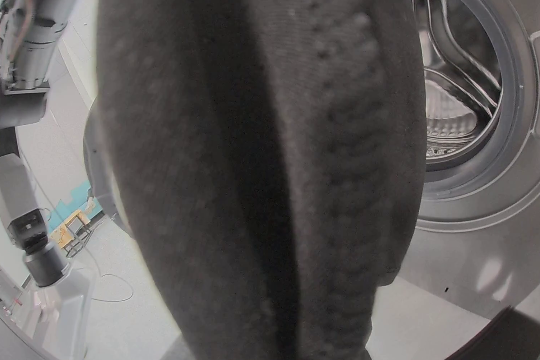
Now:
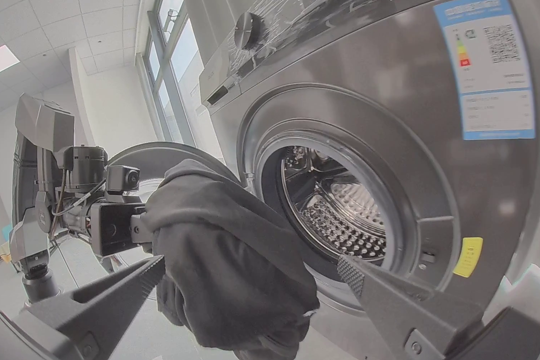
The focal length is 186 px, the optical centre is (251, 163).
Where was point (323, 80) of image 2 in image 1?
out of view
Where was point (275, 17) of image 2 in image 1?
out of view
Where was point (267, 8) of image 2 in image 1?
out of view
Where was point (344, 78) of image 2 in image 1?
out of view
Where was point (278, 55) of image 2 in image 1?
out of view
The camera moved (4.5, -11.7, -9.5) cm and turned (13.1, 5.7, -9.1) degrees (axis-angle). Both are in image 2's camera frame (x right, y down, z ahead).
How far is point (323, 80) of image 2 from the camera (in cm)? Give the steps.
In image 1: out of view, so can't triangulate
Depth by eye ≈ 19.3 cm
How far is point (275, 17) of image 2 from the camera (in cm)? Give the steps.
In image 1: out of view, so can't triangulate
Depth by eye ≈ 20.2 cm
